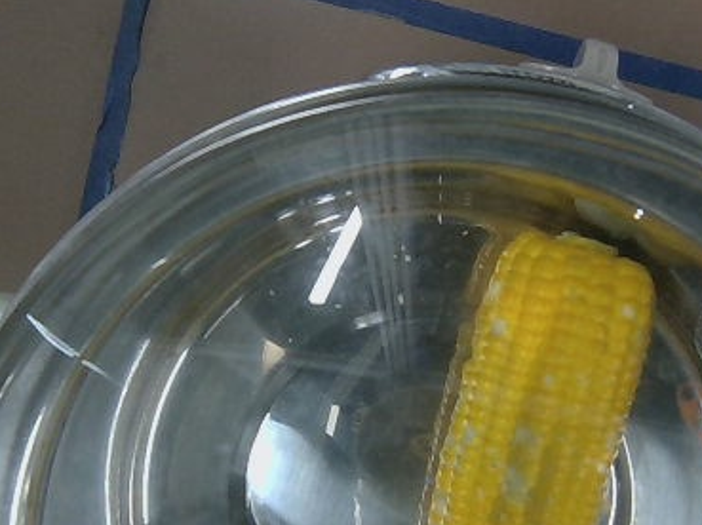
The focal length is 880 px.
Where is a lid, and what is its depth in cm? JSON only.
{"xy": [189, 432], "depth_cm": 27.2}
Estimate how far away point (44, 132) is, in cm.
32.1
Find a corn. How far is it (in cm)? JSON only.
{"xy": [548, 381], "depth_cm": 23.2}
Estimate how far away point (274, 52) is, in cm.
31.7
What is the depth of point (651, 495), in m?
0.278
